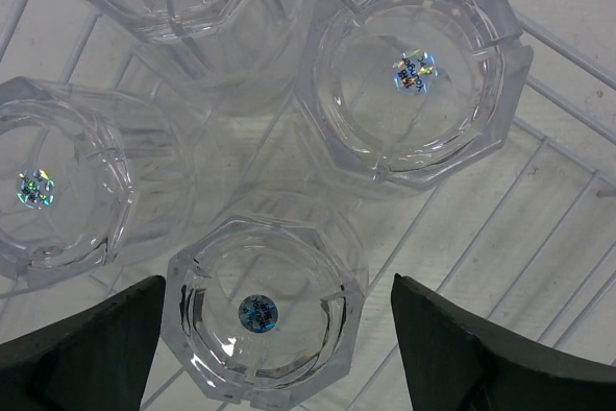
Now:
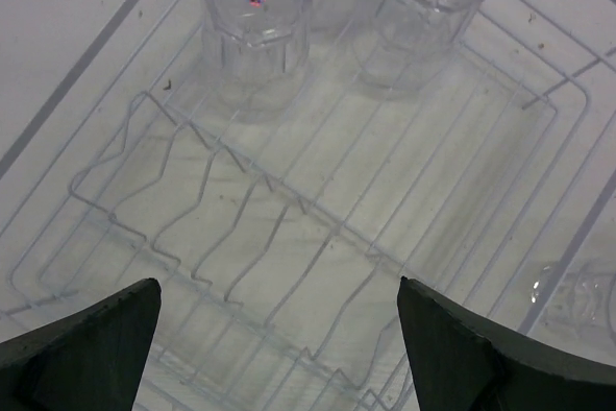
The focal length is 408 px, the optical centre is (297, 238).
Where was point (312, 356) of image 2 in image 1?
out of view
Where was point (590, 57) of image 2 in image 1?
out of view
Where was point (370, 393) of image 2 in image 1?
out of view
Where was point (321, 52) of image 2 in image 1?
[255, 131]
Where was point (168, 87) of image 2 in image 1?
hidden
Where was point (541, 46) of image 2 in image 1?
out of view
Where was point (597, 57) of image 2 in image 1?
out of view
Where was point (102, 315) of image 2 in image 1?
on the gripper
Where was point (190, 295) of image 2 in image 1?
out of view
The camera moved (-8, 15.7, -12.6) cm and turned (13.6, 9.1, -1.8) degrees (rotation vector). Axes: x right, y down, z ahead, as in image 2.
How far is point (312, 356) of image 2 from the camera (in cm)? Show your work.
Match in image 1: out of view, so can't triangulate
Estimated depth ≈ 34.0 cm
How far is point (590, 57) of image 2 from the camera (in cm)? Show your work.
Match in image 1: out of view, so can't triangulate
Estimated depth ≈ 37.8 cm
